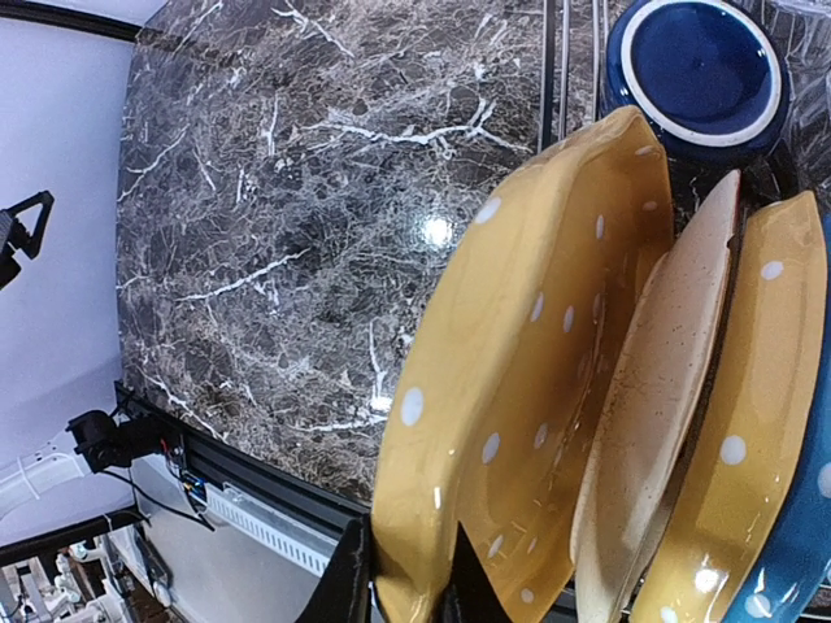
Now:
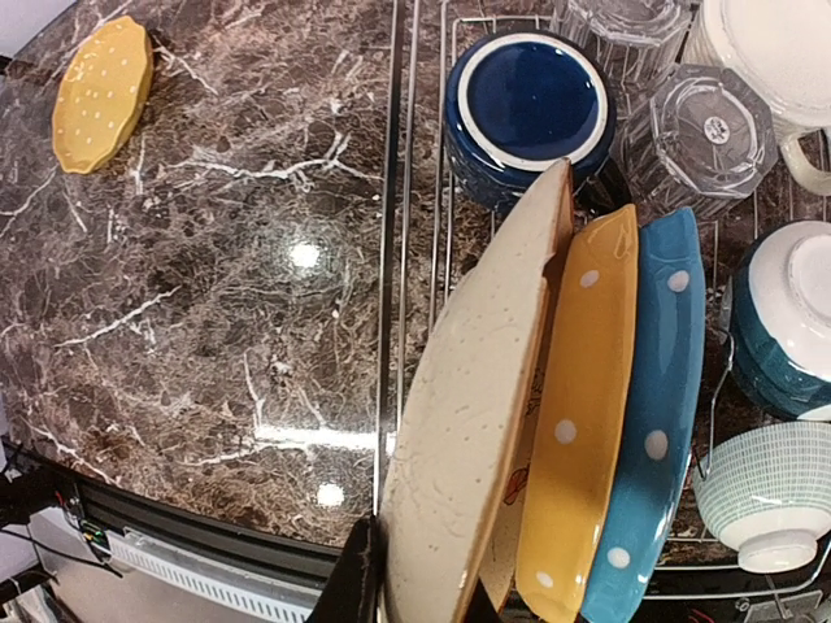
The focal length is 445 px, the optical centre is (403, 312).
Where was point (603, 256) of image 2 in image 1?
[786, 245]
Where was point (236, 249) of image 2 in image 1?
[371, 215]
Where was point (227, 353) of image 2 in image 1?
[353, 321]
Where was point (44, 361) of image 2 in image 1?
[164, 314]
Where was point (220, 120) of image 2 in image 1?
[356, 82]
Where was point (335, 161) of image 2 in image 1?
[479, 128]
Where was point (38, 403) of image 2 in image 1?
[154, 353]
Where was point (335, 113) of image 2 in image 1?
[479, 79]
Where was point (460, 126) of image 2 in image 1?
[624, 91]
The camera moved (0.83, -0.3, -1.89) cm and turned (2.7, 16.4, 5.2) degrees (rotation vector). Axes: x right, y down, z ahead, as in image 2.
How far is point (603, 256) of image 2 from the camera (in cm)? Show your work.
In image 1: (786, 245)
Lens distortion: too large to triangulate
Depth ≈ 13.2 cm
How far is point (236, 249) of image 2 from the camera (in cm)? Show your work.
In image 1: (371, 215)
Lens distortion: too large to triangulate
Depth ≈ 36.3 cm
